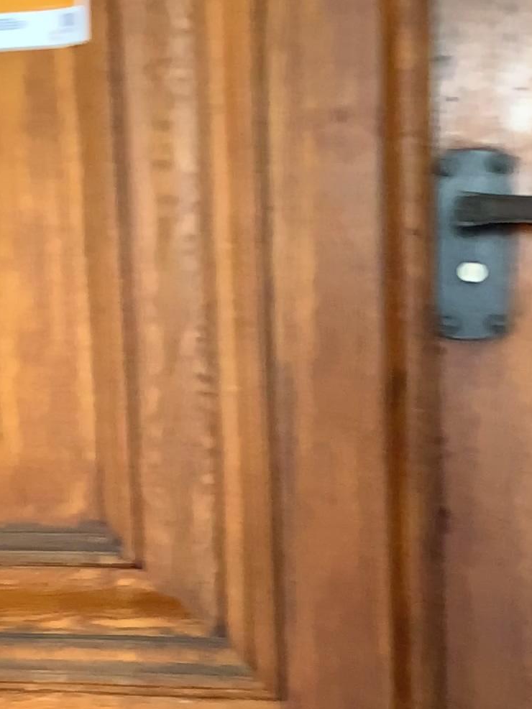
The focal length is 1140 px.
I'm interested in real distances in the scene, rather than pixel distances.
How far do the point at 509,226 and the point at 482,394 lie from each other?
0.66 ft

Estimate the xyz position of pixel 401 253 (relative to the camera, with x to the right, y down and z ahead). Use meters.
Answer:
(0.16, -0.12, 1.38)

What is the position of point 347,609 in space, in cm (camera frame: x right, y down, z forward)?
(10, 32, 143)

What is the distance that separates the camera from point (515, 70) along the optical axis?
4.43ft

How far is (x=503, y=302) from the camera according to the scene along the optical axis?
1.37 meters

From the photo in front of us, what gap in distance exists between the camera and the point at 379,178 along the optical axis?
1.38 meters

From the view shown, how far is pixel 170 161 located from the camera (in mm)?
1414

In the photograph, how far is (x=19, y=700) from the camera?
4.92 ft

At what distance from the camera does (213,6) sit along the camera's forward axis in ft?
4.56

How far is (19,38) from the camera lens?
144cm

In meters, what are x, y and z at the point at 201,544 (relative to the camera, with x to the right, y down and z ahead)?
(-0.08, 0.24, 1.45)

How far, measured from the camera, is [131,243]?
1.42 meters

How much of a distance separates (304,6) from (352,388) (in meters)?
0.46

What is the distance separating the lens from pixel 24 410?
147cm
